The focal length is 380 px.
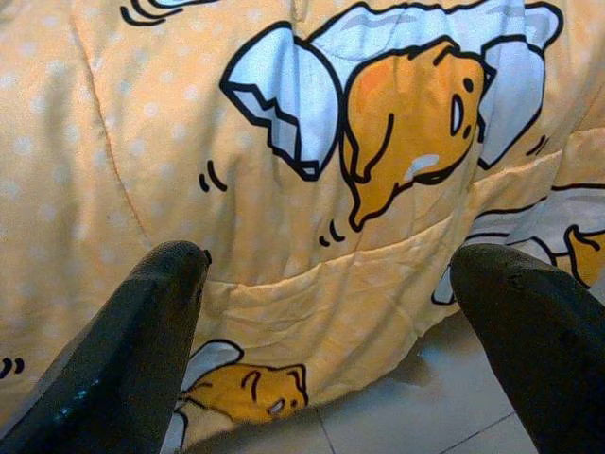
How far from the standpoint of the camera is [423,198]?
1.181 ft

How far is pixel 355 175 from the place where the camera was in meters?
0.324

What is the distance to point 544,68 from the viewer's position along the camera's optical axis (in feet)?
1.144

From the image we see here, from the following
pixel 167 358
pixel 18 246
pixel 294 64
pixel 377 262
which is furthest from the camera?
pixel 377 262

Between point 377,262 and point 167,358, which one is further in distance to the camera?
point 377,262

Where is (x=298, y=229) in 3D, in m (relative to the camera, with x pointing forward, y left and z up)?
(0.326, 0.003, -0.004)

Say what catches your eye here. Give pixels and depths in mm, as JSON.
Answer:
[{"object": "blanket", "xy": [311, 142], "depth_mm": 299}]

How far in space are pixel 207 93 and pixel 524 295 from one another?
0.245 m

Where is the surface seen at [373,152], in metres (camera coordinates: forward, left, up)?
(0.319, -0.060, 0.059)

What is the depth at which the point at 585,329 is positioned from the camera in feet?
0.209

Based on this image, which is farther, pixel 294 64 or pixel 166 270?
pixel 294 64

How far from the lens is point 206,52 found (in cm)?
27.7

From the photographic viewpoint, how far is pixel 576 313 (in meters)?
0.066

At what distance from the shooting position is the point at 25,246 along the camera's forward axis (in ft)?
0.814

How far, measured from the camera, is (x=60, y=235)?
0.835 ft

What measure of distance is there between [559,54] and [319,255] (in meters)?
0.287

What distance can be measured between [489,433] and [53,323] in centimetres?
72.1

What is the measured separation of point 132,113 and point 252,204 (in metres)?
0.104
